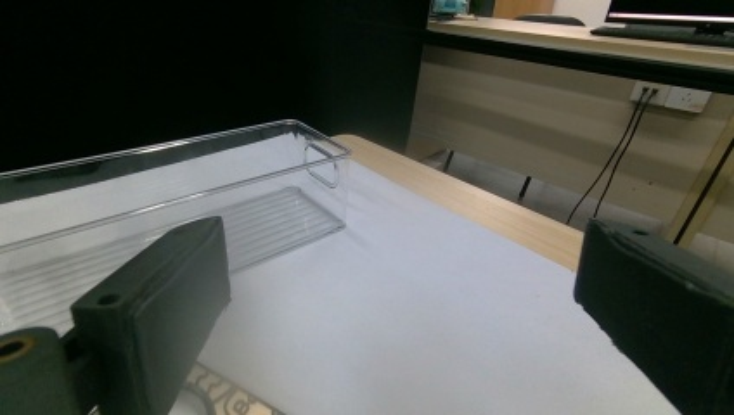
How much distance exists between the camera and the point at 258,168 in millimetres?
361

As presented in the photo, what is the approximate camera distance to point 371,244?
319mm

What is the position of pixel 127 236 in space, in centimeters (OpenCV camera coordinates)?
(-14.0, 1.7, 21.9)

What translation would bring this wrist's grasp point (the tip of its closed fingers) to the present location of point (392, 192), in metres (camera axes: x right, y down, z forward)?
(0.018, -0.021, 0.284)

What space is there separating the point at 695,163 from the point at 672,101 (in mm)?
198

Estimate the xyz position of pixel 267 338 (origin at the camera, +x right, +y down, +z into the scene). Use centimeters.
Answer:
(-6.1, 8.1, 23.1)

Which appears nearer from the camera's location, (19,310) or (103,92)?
(19,310)

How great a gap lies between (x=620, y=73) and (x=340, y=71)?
652 mm

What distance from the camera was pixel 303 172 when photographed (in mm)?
280

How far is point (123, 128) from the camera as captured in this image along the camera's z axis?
629 mm

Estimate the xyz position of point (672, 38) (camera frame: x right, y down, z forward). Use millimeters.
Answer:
(952, -524, 1162)

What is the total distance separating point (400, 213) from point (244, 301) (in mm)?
167

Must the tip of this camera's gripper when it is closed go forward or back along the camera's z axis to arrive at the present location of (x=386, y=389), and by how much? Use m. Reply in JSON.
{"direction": "forward", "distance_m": 0.093}

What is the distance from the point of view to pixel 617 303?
7.9 centimetres

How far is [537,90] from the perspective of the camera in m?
1.292

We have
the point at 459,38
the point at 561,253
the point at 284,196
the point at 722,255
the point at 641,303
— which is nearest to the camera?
the point at 641,303

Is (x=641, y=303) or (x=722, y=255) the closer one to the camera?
(x=641, y=303)

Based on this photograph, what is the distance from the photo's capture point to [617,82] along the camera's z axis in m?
1.135

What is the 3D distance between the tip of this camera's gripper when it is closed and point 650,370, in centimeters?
6.6

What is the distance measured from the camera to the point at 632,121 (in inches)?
44.94

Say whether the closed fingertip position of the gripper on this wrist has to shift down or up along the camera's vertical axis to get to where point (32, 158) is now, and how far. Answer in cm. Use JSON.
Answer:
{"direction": "up", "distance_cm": 7.9}

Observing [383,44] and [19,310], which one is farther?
[383,44]

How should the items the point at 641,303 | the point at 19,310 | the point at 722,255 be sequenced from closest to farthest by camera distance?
the point at 641,303, the point at 19,310, the point at 722,255

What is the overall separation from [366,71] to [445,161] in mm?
1203

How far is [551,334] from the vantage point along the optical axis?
0.799ft

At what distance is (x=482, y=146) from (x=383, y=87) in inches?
22.12

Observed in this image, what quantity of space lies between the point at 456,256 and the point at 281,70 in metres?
0.682
